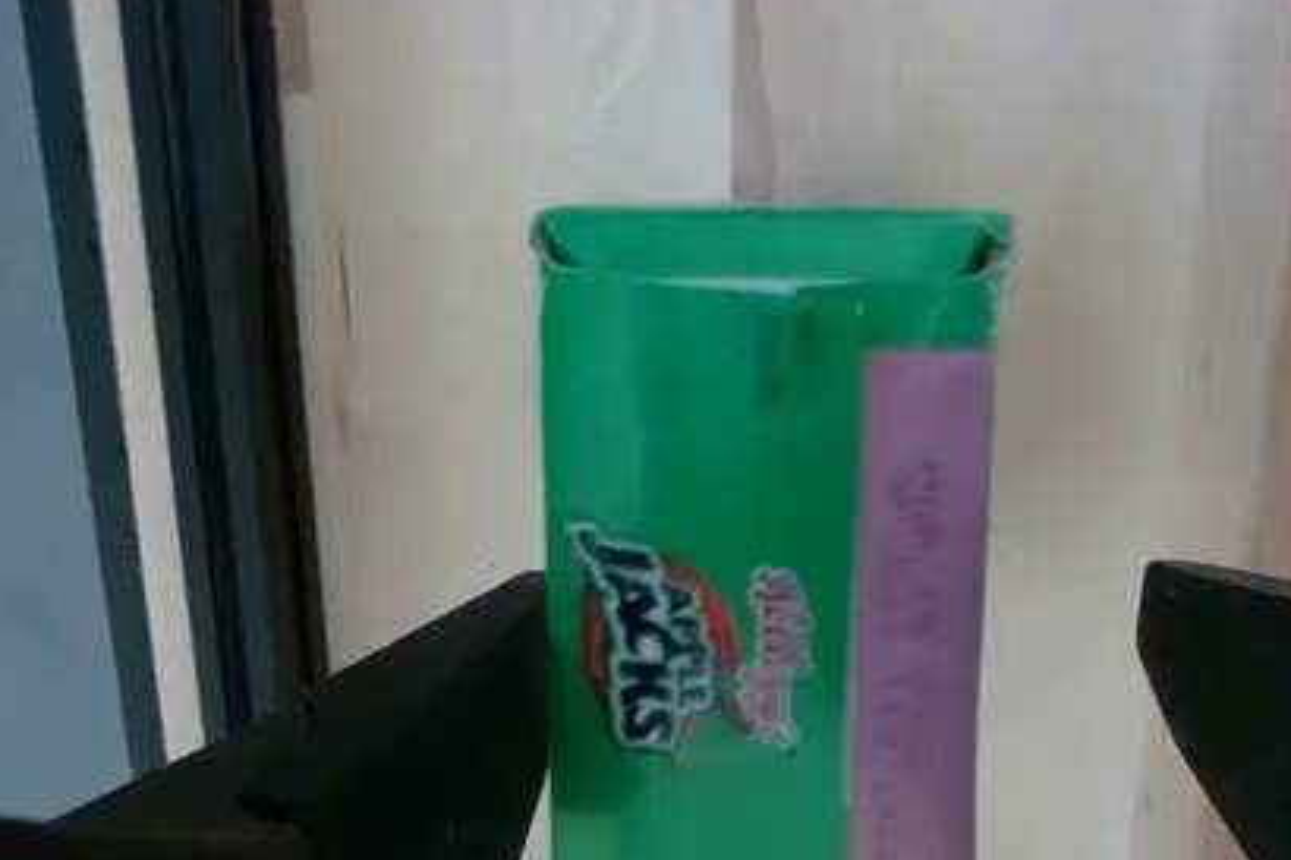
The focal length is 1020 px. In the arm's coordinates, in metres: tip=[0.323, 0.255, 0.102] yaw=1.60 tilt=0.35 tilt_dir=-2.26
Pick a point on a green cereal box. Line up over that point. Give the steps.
Green cereal box: pixel (773, 682)
Going straight down, the gripper lands at: (849, 615)
Offset right in the image ≈ -0.002 m
Offset up in the image ≈ 0.001 m
Image right, in the arm's axes = (cos(yaw), sin(yaw)) = (cos(1.60), sin(1.60)) = (-0.029, 1.000)
Image up, in the arm's axes = (-sin(yaw), cos(yaw)) = (-1.000, -0.029)
Move = offset right · image right + offset up · image up = -0.002 · (-0.029, 1.000) + 0.001 · (-1.000, -0.029) = (-0.001, -0.002) m
Target = tip + move = (0.323, 0.255) + (-0.001, -0.002) = (0.322, 0.253) m
Length of the move = √((-0.001)² + (-0.002)²) = 0.002 m
Lined up to begin with (within 0.02 m)? 0.002 < 0.02, so yes
